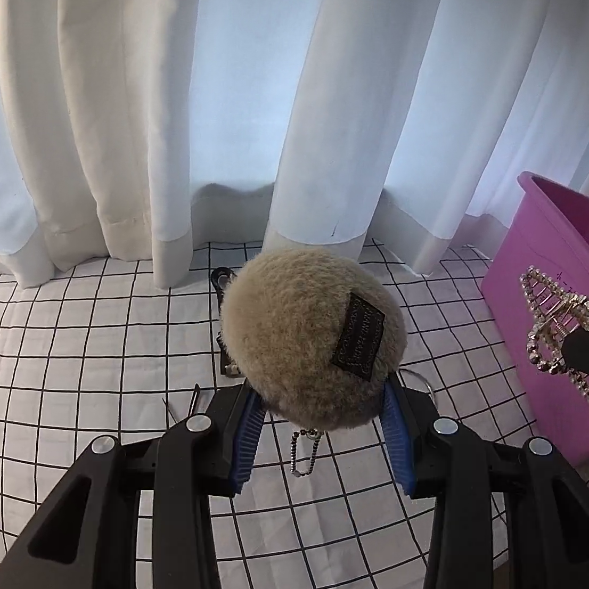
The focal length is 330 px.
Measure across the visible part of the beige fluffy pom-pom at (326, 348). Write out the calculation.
Real size ≈ 6.4 cm
Edges: (256, 256), (377, 414)
Size in the image = √((377 − 256)² + (414 − 256)²) = 199 px
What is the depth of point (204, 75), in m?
0.254
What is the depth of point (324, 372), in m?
0.089
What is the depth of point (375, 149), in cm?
27.4
